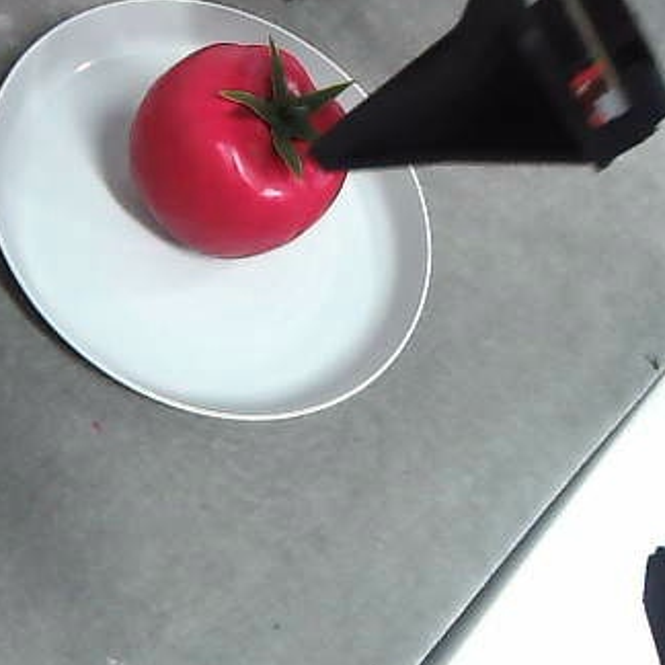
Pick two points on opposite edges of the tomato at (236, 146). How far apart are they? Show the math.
Physical size ≈ 7.7 cm
Opposite edges: (232, 258), (241, 44)
Size in the image = √((241 − 232)² + (258 − 44)²) = 214 px
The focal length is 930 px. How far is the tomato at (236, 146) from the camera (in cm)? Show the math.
Depth = focal length × physical size ÷ size in the image = 930 × 7.7 ÷ 214 = 33.5 cm
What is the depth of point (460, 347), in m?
0.42
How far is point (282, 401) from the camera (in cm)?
36.2
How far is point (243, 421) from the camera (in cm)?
36.2
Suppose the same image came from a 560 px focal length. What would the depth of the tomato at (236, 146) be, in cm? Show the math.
Depth = focal length × physical size ÷ size in the image = 560 × 7.7 ÷ 214 = 20.1 cm
